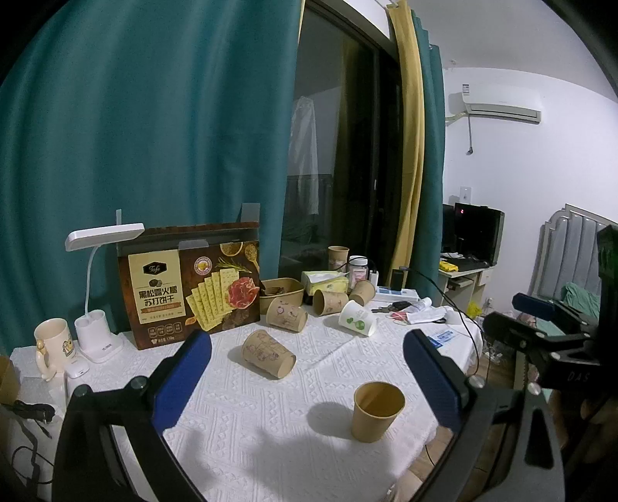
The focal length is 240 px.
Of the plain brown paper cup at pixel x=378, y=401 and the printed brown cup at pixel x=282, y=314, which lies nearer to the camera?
the plain brown paper cup
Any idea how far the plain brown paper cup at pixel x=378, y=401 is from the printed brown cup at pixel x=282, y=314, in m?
0.318 meters
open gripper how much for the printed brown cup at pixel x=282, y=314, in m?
0.061 meters
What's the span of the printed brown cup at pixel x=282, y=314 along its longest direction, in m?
0.097 meters
